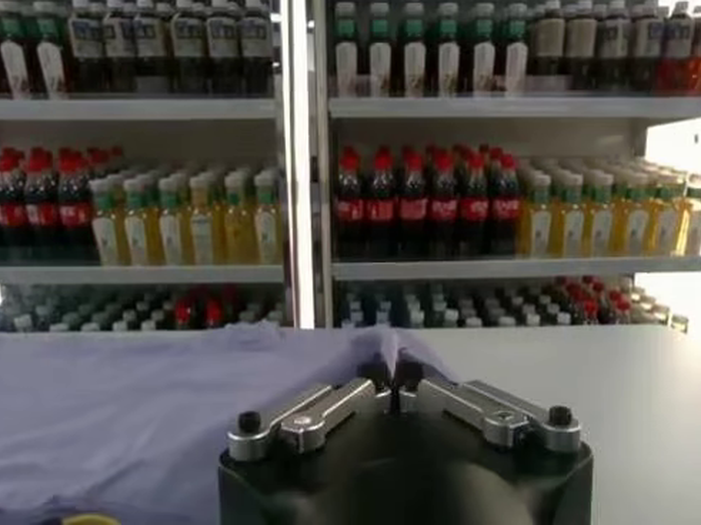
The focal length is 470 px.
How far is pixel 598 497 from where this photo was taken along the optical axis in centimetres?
29.2

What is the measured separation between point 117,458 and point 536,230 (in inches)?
37.06

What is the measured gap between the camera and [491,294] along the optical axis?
1.264 metres

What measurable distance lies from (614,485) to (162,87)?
42.47 inches

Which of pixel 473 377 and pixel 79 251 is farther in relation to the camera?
pixel 79 251

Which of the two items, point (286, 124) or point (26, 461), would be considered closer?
point (26, 461)

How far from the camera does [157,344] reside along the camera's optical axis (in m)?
0.509

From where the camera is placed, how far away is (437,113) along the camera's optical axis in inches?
39.38

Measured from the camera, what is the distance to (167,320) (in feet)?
3.954

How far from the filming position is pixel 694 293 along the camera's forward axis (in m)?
1.183

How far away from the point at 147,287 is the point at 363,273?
2.160 ft

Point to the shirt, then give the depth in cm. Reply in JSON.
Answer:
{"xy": [103, 415], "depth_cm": 39.9}

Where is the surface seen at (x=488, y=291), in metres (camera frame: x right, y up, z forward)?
(0.384, -0.081, 1.289)

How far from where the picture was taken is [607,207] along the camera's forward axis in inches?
40.37

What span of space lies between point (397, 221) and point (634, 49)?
633mm

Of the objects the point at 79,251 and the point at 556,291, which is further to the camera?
the point at 556,291

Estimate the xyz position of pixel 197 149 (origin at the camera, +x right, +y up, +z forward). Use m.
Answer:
(-0.430, 0.320, 1.366)

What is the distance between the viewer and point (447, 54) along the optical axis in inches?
39.34
